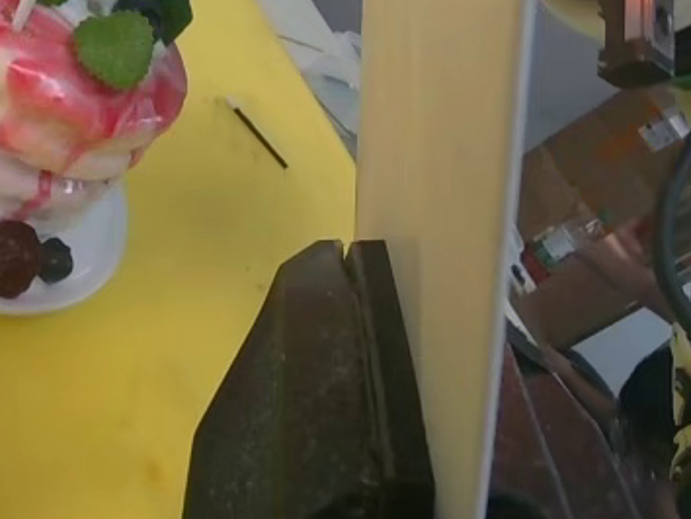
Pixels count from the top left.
which one closer to camera, pixel (243, 153) or pixel (149, 258)? Tell me briefly. Of pixel (149, 258) and pixel (243, 153), the one nearer the lens is pixel (149, 258).
Find the distance between pixel (159, 51) and pixel (55, 77). In m, please. Roughly is fine. Tell me briefly. The Euclidean distance from pixel (159, 51) to pixel (55, 77) measures 0.04 m.
How far apart, point to point, are pixel (243, 153) and pixel (250, 116)? In m, please. Roughly is fine. Tell me briefly. The real-world distance between pixel (243, 153) and pixel (250, 116) is approximately 0.04 m.
Is pixel (116, 496) at less than 0.14 m from the camera? no
